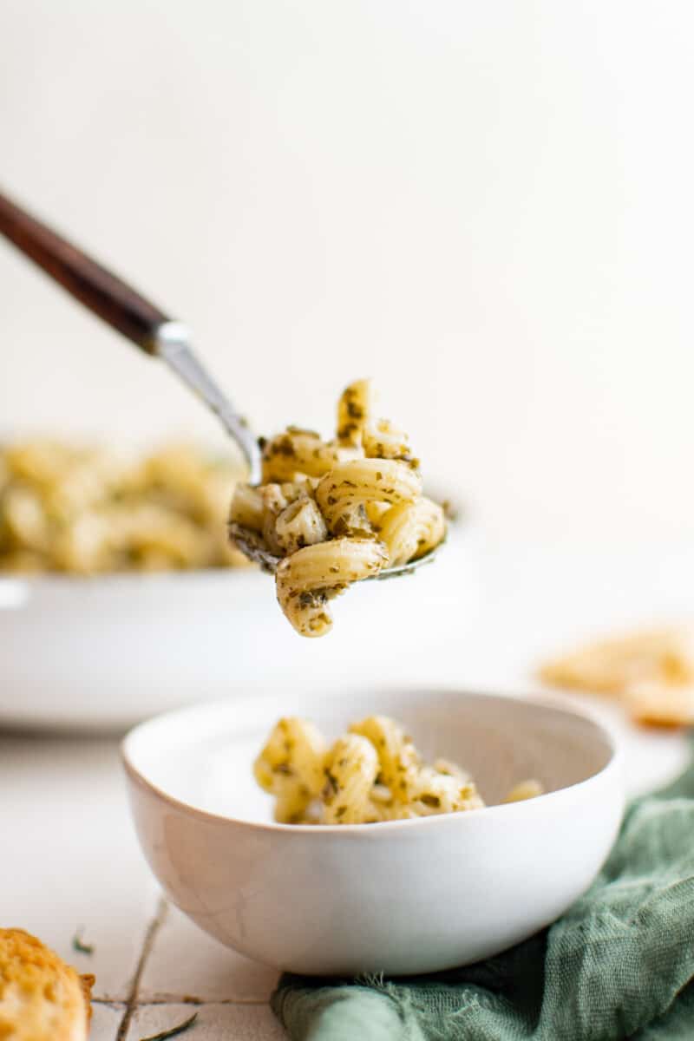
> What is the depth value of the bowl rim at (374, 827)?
48.8 cm.
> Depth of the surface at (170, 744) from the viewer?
59.7 cm.
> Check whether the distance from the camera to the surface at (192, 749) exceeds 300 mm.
Yes.
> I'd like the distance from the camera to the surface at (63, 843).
66.3 cm.
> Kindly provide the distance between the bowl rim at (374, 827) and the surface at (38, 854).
20.8 cm.
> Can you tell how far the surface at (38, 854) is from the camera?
65.1 cm.
